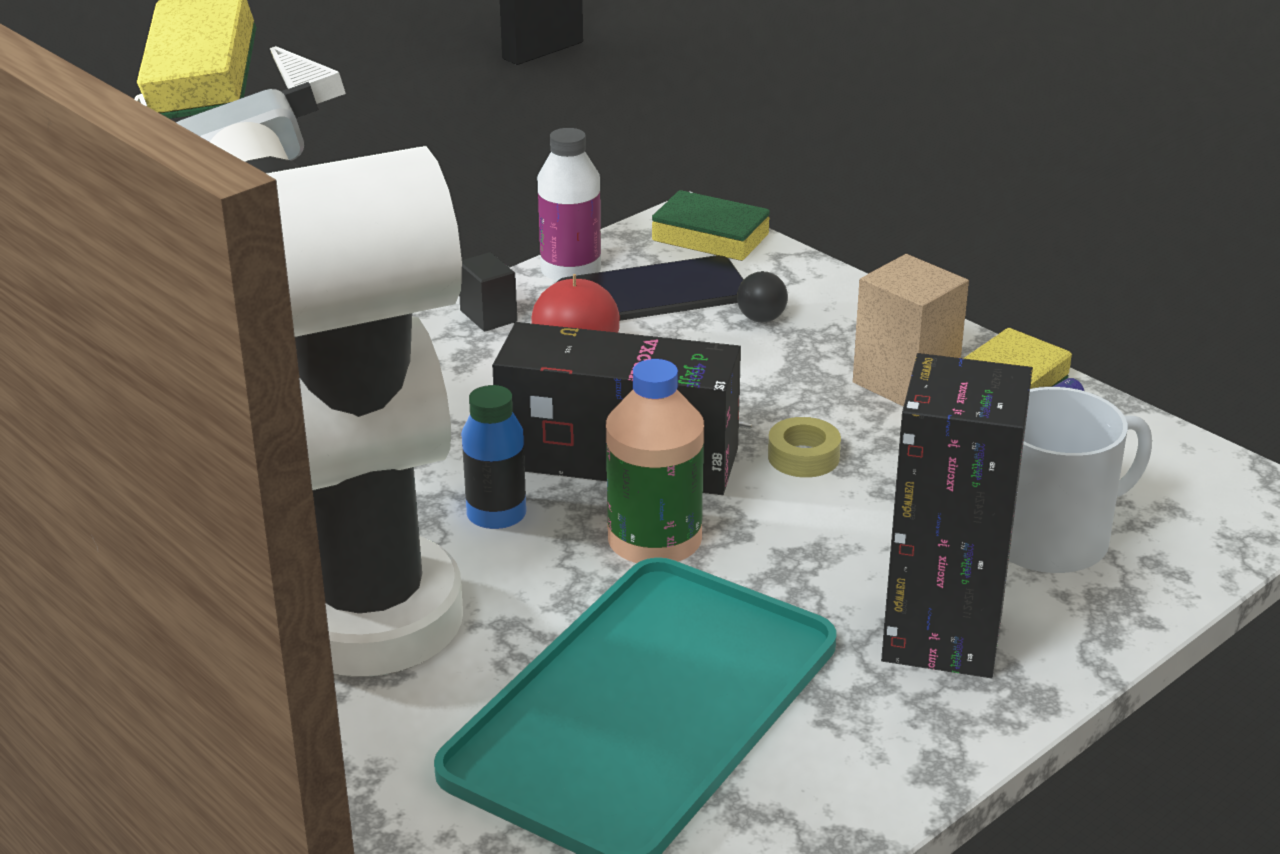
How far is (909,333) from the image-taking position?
1483 millimetres

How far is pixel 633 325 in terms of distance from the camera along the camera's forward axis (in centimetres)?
162.8

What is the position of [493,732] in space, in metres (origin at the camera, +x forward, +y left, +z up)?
(1.201, 0.091, -0.189)

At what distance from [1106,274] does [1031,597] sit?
2276 mm

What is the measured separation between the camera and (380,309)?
1.083 meters

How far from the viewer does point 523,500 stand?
4.560ft

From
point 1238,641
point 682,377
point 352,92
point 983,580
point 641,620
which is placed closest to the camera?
point 983,580

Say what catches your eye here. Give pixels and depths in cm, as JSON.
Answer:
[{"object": "phone", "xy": [670, 286], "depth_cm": 166.8}, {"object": "mug", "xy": [1072, 483], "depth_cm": 130.0}]

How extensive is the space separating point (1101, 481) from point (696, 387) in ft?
0.939

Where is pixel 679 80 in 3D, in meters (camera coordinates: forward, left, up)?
(4.231, -0.086, 0.755)

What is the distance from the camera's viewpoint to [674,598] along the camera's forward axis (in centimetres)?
131.3

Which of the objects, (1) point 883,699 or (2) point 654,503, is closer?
(1) point 883,699

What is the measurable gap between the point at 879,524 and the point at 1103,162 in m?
2.668

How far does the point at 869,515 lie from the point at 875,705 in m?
0.206

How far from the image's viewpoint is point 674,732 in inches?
47.27

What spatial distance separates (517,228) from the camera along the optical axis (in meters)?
3.644

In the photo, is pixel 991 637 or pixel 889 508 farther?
pixel 889 508

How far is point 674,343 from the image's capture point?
1.423 meters
